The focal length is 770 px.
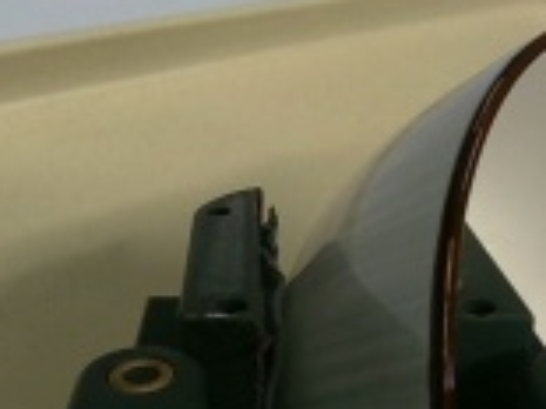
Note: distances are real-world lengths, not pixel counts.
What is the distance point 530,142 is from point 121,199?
89 mm

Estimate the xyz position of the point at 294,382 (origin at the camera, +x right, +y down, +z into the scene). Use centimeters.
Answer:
(0.2, 2.1, 9.0)

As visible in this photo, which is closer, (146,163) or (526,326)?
(526,326)

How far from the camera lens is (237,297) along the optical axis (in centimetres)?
8.6

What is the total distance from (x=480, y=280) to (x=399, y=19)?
0.179 m

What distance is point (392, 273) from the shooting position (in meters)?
0.083

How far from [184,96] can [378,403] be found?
129 mm

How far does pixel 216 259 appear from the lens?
0.308 feet

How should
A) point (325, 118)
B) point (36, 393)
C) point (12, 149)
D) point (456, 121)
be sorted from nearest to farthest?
point (456, 121) → point (36, 393) → point (12, 149) → point (325, 118)

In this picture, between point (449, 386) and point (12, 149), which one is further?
point (12, 149)

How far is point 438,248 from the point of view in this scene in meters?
0.079

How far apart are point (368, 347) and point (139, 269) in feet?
0.288

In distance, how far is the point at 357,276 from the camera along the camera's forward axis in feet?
0.289

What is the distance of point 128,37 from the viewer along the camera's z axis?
0.181 metres

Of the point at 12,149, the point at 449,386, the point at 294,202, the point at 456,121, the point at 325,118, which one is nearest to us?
the point at 449,386

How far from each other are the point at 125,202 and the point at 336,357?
0.093m

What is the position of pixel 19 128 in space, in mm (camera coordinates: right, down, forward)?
(-55, -16, 164)

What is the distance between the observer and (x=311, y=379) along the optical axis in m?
0.088

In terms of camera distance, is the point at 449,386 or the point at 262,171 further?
the point at 262,171

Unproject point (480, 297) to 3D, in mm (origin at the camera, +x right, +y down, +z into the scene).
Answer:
(23, 10, 85)

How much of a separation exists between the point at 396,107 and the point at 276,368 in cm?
15.1

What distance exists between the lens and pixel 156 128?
0.183 metres

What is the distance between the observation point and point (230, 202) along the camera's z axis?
0.367 feet
